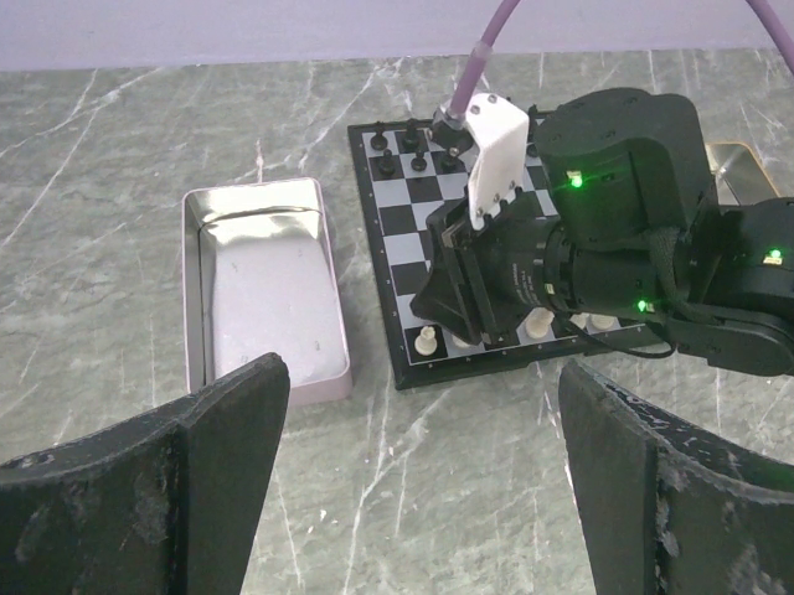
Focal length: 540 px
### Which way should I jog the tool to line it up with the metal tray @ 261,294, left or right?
left

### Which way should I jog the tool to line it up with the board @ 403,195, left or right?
left

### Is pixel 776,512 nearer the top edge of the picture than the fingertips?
no

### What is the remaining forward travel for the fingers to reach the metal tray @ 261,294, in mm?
218 mm

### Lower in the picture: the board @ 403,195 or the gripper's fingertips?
the gripper's fingertips

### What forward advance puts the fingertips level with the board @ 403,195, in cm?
32.6 cm

